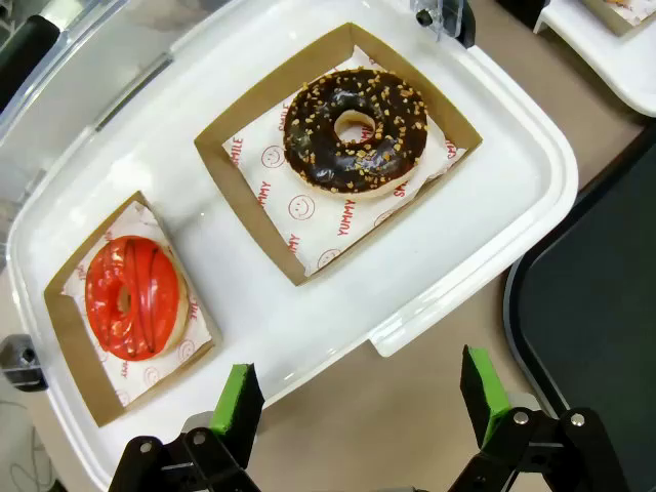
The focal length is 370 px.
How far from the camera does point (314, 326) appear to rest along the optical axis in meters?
0.239

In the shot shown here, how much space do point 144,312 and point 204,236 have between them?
72mm

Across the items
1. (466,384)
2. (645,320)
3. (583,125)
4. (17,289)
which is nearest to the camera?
(466,384)

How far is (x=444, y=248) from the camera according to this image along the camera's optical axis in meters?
0.227

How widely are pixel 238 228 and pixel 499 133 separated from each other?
195 millimetres

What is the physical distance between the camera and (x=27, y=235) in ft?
1.004

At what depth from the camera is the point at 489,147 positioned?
0.749 feet

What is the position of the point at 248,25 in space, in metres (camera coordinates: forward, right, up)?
(0.285, -0.071, 0.203)

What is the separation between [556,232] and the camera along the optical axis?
21.6 centimetres

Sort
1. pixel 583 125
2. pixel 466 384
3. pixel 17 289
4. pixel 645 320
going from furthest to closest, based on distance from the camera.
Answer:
pixel 17 289, pixel 583 125, pixel 645 320, pixel 466 384

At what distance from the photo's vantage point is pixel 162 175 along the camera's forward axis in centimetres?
28.2

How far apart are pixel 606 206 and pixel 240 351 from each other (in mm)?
279

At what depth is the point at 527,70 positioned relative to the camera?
236mm

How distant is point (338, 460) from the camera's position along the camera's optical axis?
22.7cm

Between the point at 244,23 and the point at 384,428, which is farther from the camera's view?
the point at 244,23

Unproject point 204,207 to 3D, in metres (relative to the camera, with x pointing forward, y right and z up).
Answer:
(0.269, -0.093, 0.033)

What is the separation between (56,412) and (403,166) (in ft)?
1.164

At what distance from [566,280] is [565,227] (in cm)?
3.6

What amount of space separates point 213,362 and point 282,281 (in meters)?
0.078

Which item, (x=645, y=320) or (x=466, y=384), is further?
(x=645, y=320)

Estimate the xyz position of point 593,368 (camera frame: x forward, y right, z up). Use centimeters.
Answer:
(19.9, 18.1, -8.0)

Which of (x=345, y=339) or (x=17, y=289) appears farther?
(x=17, y=289)

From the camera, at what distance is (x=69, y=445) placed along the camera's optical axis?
0.276 meters
